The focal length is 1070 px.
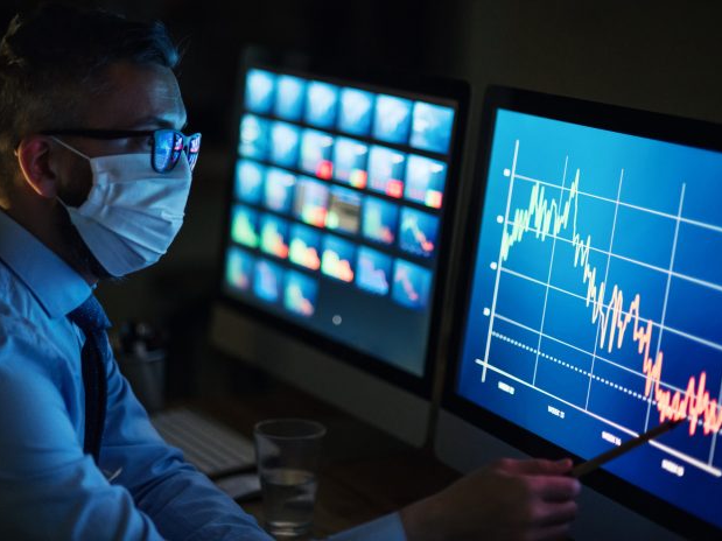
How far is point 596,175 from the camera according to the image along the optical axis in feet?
3.91

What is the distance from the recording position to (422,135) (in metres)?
1.50

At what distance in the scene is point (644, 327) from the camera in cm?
114

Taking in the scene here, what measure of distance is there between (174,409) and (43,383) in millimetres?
791

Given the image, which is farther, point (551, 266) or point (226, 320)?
point (226, 320)

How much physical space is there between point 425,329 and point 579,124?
426mm

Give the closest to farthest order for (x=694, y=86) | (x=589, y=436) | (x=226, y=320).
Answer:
(x=589, y=436), (x=694, y=86), (x=226, y=320)

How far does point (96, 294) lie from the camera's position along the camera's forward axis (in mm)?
2616

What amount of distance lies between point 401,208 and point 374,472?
42cm

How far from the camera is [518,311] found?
1.30 meters

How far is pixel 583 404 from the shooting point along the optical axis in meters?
1.22

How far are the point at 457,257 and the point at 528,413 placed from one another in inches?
10.9

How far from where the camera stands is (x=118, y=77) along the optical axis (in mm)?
1175

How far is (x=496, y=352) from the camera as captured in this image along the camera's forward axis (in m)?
1.34

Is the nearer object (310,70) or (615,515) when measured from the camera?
(615,515)

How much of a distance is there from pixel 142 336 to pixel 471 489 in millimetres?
947

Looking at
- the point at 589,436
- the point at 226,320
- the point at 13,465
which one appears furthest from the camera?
the point at 226,320

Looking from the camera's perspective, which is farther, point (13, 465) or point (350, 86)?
point (350, 86)

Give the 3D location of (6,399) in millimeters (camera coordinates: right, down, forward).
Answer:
(-338, 123, 1023)

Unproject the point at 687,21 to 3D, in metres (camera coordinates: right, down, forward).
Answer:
(0.45, -0.34, 1.47)

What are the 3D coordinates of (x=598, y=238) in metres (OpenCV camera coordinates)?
(0.26, -0.04, 1.19)

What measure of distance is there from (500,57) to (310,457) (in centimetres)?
74

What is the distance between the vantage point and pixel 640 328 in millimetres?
1141
